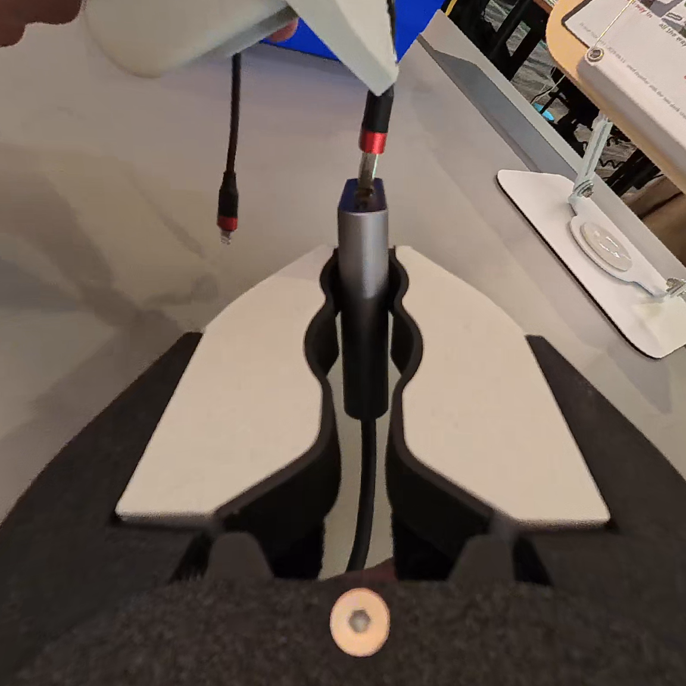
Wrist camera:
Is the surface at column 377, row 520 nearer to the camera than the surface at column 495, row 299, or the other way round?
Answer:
surface at column 377, row 520
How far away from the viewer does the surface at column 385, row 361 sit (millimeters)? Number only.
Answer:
121
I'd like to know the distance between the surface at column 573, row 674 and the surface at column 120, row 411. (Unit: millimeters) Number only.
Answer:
69
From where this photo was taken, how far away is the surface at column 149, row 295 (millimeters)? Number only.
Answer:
210
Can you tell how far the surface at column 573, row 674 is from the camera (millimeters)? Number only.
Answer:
48
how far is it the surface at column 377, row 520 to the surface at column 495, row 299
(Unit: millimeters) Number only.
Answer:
190
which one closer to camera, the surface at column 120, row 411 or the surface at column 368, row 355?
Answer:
surface at column 120, row 411
